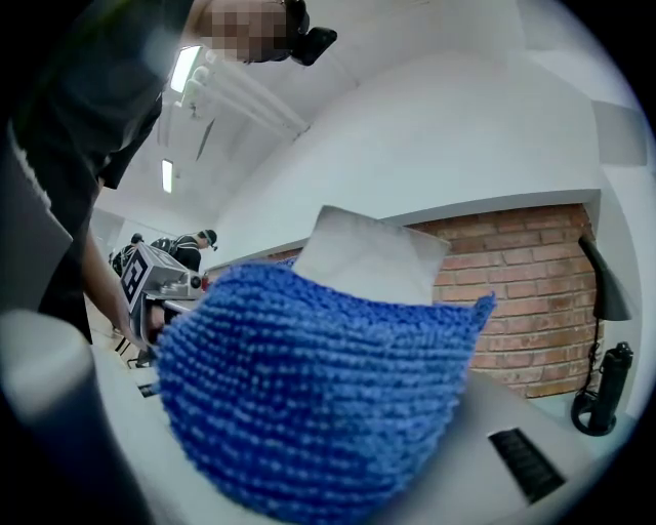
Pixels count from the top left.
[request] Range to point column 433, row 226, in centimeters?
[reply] 55.4 cm
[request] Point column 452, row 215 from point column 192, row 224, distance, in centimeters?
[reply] 352.3 cm
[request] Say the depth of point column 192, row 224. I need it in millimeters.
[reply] 2308 mm
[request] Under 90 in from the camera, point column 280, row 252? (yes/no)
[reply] yes
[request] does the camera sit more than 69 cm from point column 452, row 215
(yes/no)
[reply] no
